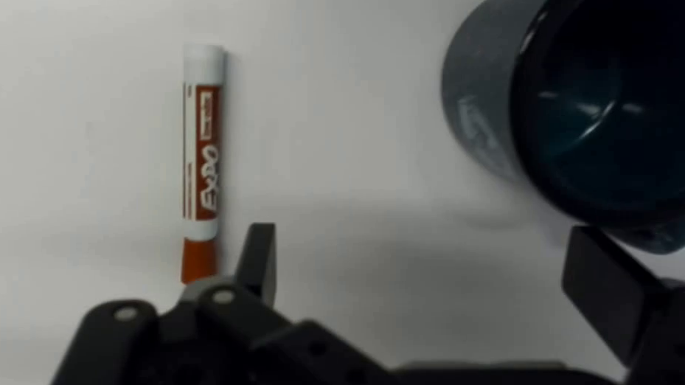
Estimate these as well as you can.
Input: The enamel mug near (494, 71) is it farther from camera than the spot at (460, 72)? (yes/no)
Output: No
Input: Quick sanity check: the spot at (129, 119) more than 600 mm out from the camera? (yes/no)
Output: No
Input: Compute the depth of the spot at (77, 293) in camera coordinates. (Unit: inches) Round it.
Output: 11 in, roughly.
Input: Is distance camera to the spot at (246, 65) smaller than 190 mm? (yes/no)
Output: No
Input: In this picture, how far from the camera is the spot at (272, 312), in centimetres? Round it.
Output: It's roughly 11 cm from the lens.
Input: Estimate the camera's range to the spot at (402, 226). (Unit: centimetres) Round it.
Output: Depth: 29 cm.
